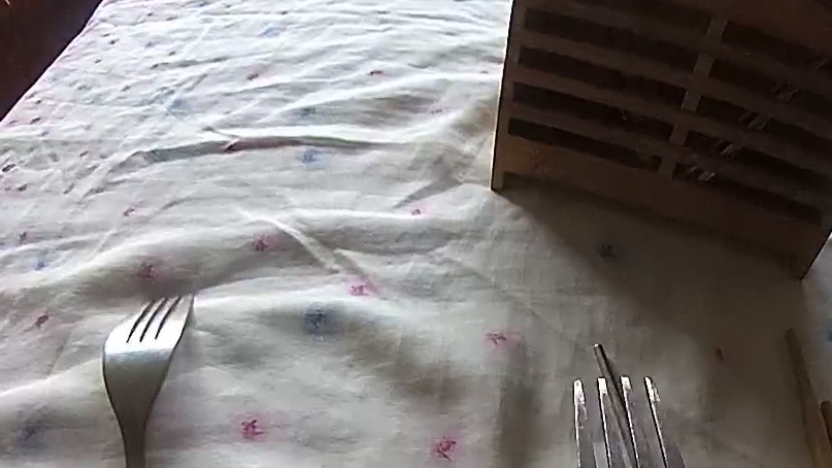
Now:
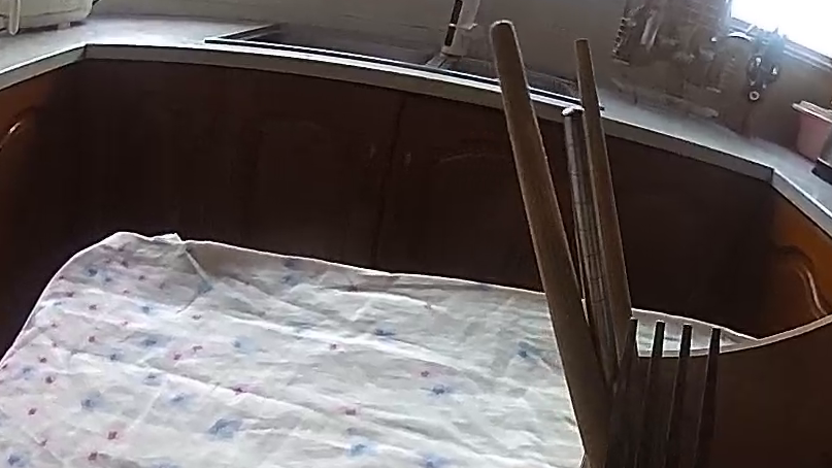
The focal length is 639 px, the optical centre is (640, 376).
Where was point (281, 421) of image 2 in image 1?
[321, 22]
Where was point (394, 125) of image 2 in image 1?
out of view
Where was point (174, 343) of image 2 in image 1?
[225, 0]
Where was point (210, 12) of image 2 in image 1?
out of view
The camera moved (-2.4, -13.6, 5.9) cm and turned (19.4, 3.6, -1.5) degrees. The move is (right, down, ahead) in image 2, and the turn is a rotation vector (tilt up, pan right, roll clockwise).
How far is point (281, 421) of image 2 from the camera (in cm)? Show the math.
Match in image 1: (321, 22)
Lens distortion: too large to triangulate
Depth by eye ~ 30.2 cm
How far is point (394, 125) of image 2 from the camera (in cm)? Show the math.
Match in image 1: out of view, so can't triangulate
Depth by eye ~ 100.0 cm
